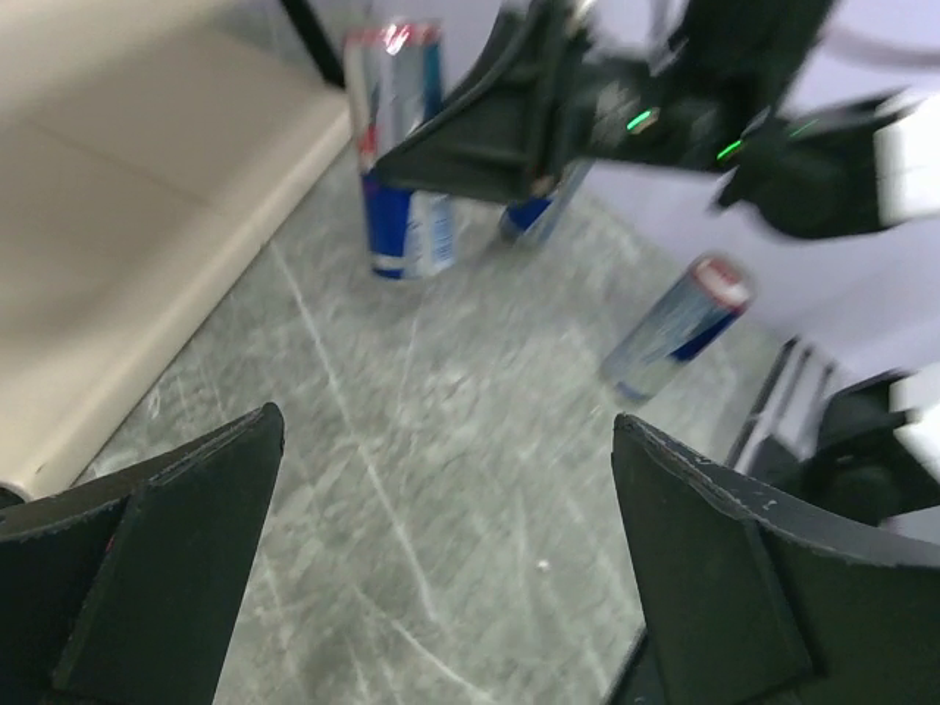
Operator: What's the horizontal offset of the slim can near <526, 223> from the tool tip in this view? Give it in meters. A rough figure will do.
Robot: 0.06 m right
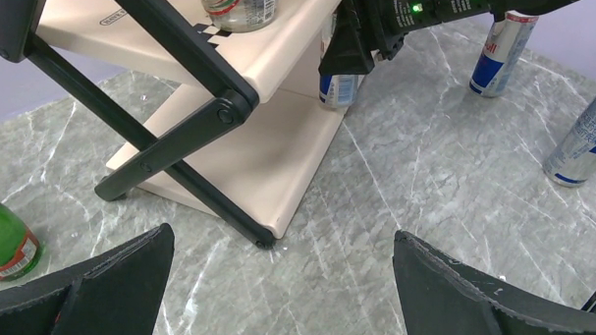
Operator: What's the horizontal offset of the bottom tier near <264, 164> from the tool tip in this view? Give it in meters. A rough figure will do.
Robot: 0.04 m left
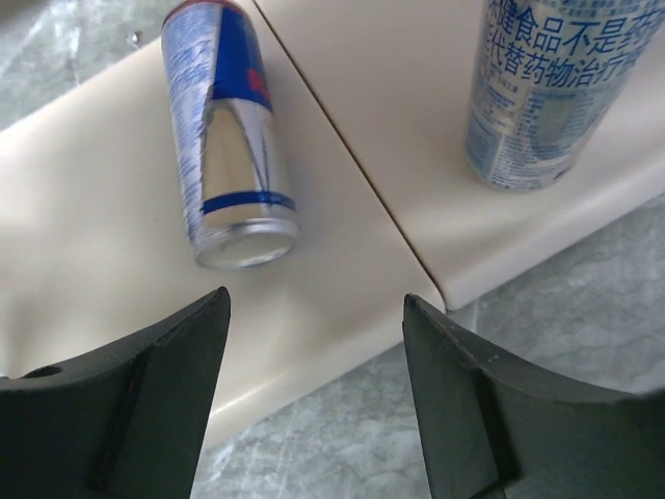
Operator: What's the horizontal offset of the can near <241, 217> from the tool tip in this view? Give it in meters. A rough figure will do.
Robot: 0.03 m left
